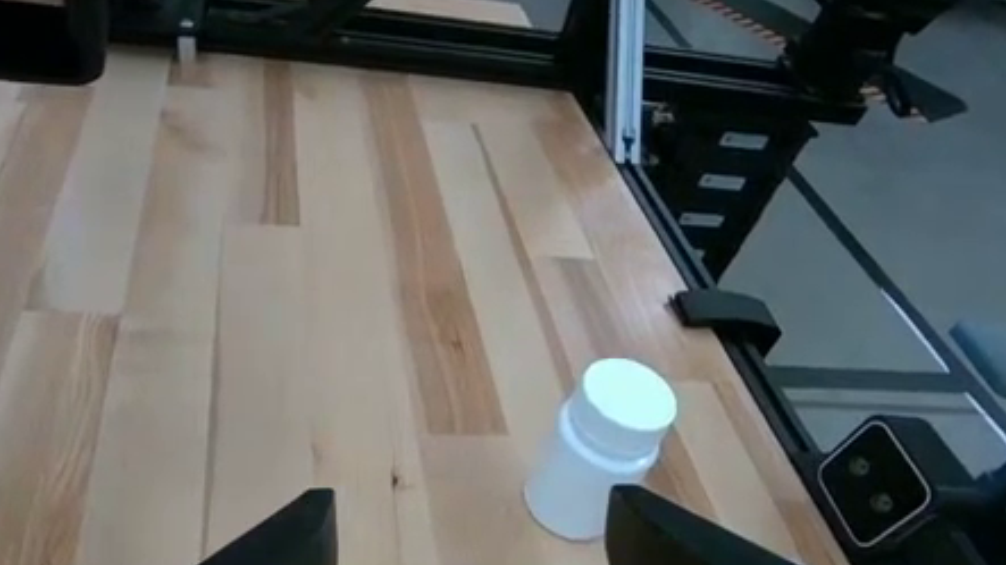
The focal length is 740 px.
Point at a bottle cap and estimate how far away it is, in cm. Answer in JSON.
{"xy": [623, 400], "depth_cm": 26.4}
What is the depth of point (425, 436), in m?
0.329
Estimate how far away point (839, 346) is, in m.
1.904
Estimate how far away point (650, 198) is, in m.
0.511
